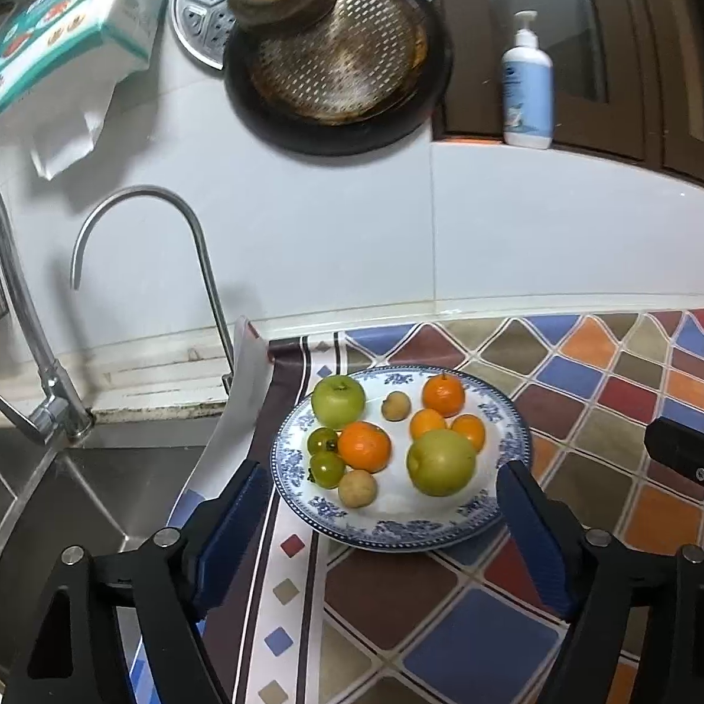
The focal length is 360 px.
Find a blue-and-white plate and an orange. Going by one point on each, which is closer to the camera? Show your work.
Blue-and-white plate: at (404, 518), depth ≈ 23.7 cm
Orange: at (364, 446), depth ≈ 26.5 cm
Depths: 23.7 < 26.5
Answer: blue-and-white plate
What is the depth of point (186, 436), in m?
0.358
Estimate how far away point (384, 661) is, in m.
0.156
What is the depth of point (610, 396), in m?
0.339
